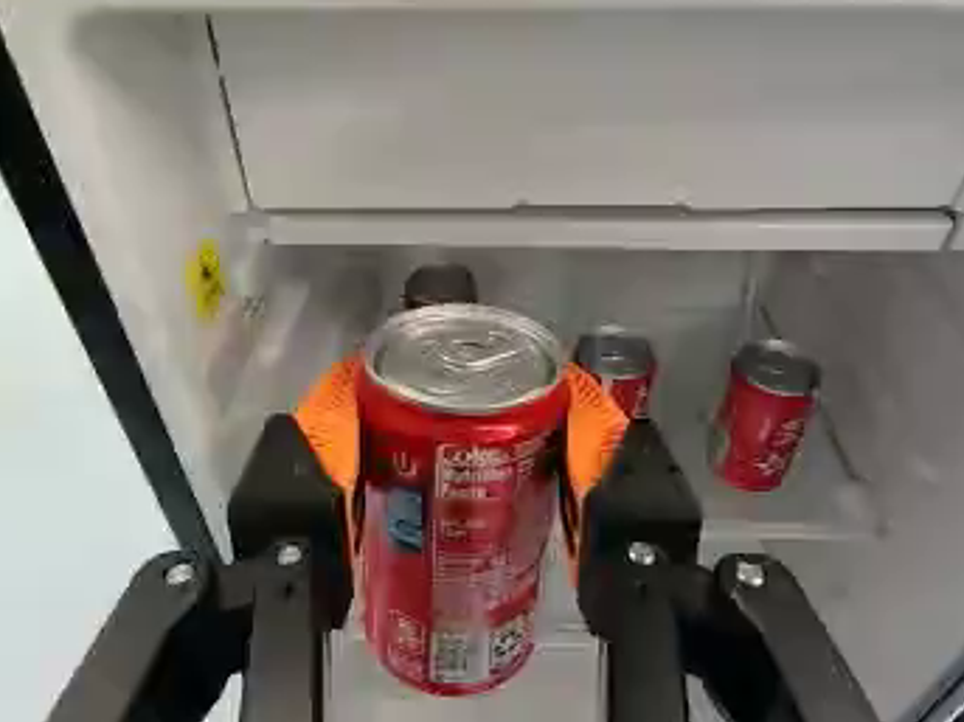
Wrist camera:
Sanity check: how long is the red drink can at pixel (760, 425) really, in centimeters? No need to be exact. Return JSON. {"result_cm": 11}
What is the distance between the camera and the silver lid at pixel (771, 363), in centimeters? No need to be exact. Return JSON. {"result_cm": 45}
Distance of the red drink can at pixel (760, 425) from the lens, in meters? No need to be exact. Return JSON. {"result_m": 0.45}
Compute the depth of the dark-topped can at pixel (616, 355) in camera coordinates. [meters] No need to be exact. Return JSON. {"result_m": 0.47}
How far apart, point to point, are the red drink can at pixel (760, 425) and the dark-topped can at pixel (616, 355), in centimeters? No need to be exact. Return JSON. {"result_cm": 10}
